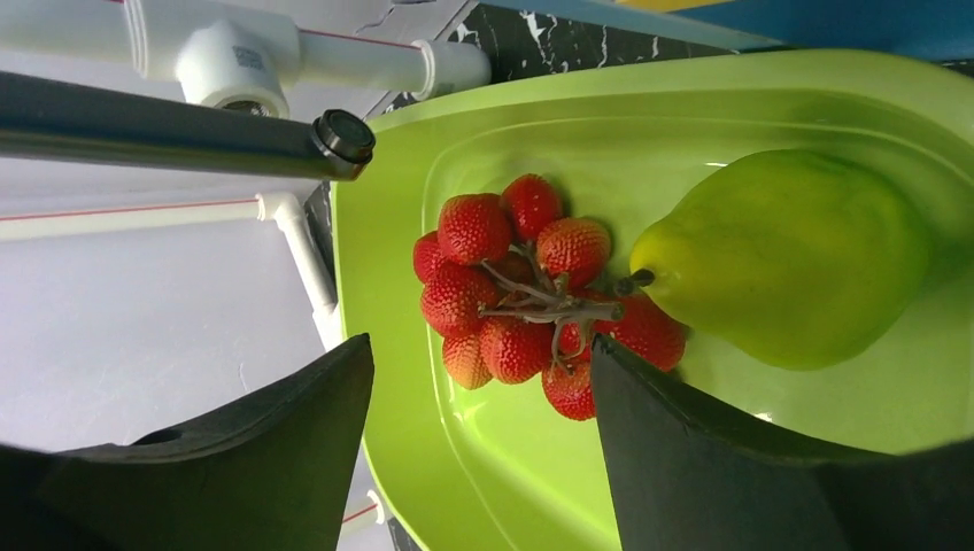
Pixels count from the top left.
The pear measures 6.8 centimetres across.
